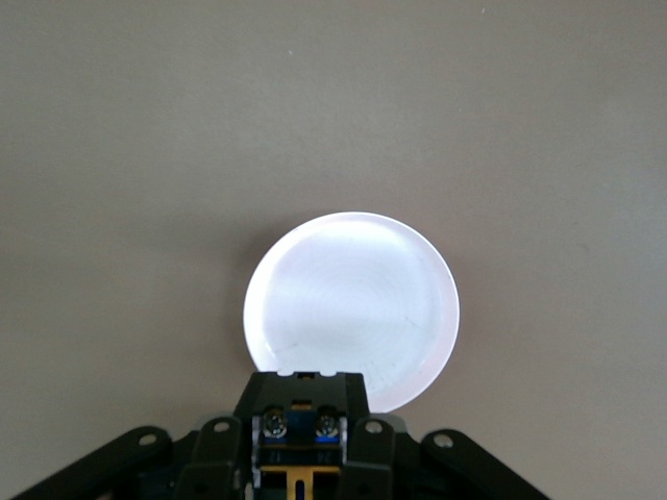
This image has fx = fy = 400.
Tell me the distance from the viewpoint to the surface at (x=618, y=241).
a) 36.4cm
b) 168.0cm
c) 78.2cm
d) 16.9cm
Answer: a
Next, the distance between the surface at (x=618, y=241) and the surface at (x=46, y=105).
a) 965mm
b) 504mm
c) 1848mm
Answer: b
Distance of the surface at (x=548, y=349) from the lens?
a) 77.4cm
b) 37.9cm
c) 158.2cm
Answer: b
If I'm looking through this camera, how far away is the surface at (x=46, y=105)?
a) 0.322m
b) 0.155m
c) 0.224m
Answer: a
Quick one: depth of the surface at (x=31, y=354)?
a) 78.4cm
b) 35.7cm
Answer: b
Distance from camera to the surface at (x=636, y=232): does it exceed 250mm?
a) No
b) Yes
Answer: b
